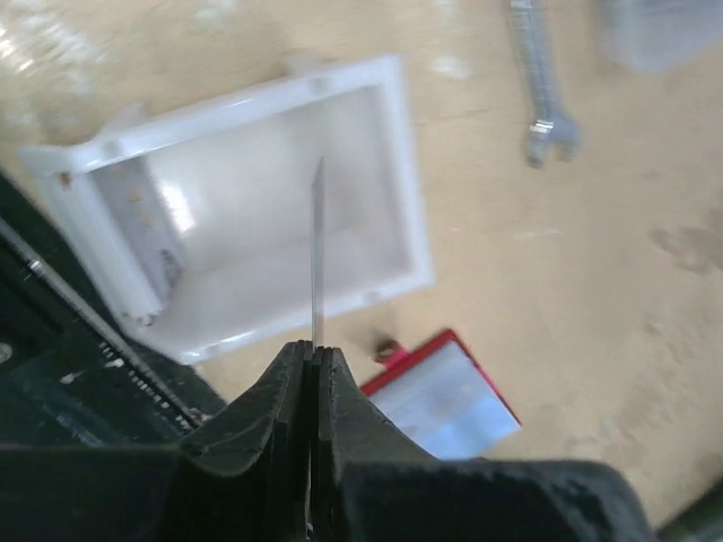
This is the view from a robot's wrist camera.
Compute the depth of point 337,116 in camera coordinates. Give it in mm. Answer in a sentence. Seen from the camera, point 337,116 lies at a depth of 290 millimetres.
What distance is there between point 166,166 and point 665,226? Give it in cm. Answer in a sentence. The Euclidean distance from point 166,166 to point 665,226 measures 38.2 centimetres.
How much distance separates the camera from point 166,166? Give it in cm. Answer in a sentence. The camera sees point 166,166 at a depth of 27.7 centimetres.
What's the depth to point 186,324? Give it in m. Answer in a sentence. Point 186,324 sits 0.266 metres from the camera.
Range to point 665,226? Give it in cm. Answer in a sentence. In camera coordinates, point 665,226 has a depth of 40.4 centimetres.
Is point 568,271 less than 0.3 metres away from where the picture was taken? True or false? false
